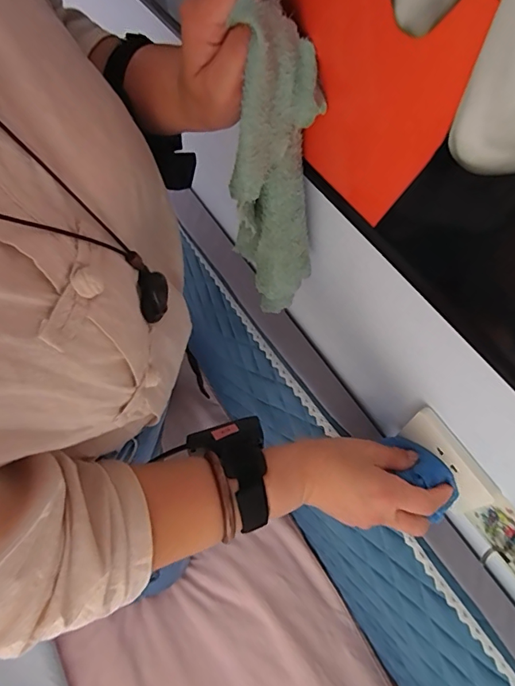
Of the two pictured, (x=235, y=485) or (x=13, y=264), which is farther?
(x=235, y=485)

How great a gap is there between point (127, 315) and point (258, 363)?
364 millimetres

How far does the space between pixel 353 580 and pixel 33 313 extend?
1.973 ft

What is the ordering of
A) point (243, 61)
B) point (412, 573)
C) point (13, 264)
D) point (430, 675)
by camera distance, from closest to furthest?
point (13, 264) → point (243, 61) → point (412, 573) → point (430, 675)

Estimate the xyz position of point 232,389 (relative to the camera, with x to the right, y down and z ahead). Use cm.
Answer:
(-4.3, 8.0, 79.0)

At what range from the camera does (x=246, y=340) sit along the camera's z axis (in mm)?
614

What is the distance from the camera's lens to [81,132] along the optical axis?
0.237m

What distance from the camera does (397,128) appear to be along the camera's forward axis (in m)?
0.284

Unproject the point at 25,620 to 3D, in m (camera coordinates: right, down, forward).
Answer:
(-0.130, 0.155, 0.259)

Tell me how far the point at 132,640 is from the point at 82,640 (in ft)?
0.253

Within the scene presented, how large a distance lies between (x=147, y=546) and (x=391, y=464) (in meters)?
0.211

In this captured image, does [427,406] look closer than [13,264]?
No

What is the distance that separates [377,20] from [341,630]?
2.574 feet

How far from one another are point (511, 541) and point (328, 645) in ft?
1.509

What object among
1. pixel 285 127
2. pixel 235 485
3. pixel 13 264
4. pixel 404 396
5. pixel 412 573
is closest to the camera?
pixel 13 264

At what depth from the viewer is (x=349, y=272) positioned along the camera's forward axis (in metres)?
0.378

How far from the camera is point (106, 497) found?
0.311 meters

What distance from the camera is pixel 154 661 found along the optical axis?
0.719m

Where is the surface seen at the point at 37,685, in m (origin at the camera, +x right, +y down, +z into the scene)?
(-0.319, 0.496, 0.676)

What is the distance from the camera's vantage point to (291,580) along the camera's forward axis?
75.2cm

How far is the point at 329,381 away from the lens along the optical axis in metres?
0.531

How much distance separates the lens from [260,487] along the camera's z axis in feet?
1.159

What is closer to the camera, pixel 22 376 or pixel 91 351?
pixel 22 376
